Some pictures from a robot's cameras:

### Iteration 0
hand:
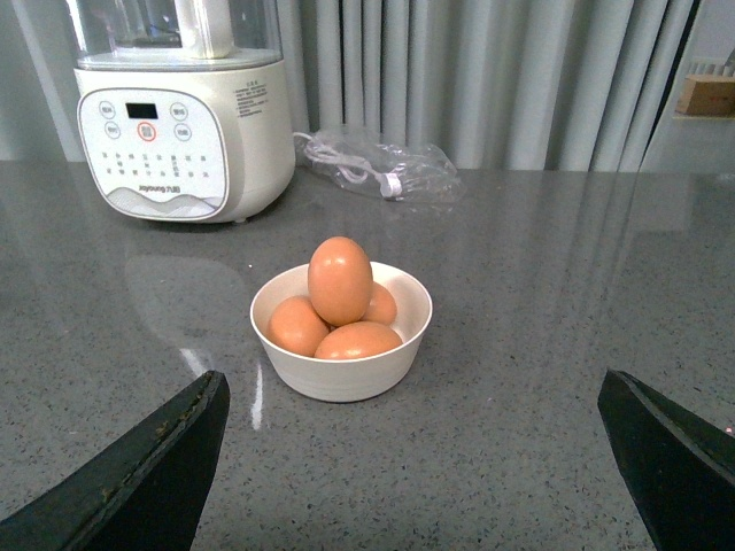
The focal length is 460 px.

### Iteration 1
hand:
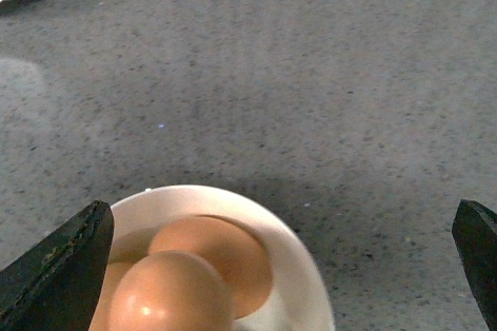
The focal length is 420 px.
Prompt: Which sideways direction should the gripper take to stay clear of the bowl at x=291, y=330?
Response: left

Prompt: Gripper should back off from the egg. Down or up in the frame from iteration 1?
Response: up

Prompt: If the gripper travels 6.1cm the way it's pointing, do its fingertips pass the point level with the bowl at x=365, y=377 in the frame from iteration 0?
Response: no

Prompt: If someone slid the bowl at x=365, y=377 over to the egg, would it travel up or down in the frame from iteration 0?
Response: up

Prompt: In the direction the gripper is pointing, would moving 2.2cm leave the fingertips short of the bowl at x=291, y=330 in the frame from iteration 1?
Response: yes

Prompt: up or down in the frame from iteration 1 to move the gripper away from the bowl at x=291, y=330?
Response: up

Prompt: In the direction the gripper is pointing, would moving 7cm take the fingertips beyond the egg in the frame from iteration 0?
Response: no

